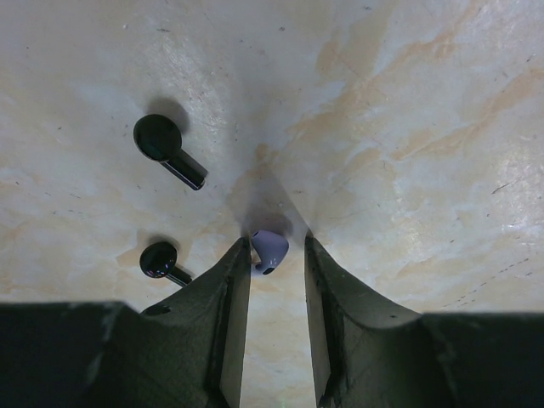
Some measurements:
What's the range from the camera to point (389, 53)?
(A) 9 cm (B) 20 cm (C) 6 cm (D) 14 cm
A
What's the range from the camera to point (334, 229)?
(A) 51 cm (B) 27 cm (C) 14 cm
C
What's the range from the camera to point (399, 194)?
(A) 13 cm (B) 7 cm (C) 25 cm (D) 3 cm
A
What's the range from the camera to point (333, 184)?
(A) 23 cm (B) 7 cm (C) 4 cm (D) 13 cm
D
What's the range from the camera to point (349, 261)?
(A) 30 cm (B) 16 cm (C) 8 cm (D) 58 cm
B
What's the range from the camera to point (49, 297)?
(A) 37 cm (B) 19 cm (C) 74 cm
B
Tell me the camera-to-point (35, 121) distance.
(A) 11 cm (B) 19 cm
A
